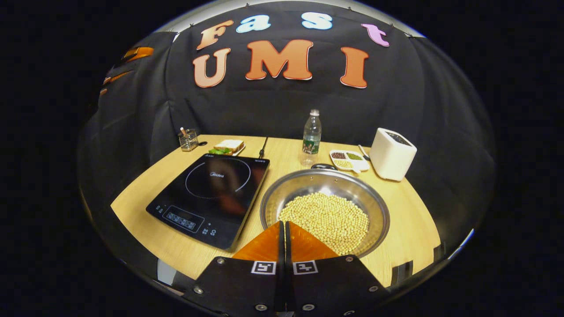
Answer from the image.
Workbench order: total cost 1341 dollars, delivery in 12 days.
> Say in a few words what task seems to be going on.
Possibly a cooking or scooping task
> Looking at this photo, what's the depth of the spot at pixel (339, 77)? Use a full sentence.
The camera sees the spot at pixel (339, 77) at a depth of 610 mm.
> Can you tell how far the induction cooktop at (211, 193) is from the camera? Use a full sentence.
The distance from the camera to the induction cooktop at (211, 193) comes out to 292 mm.
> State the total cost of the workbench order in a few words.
1341 dollars
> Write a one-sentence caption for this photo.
A gripper with orange fingertips reaches toward a metal pan of small pale beads or beans on a wooden table, beside a black cooktop.
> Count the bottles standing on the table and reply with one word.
One
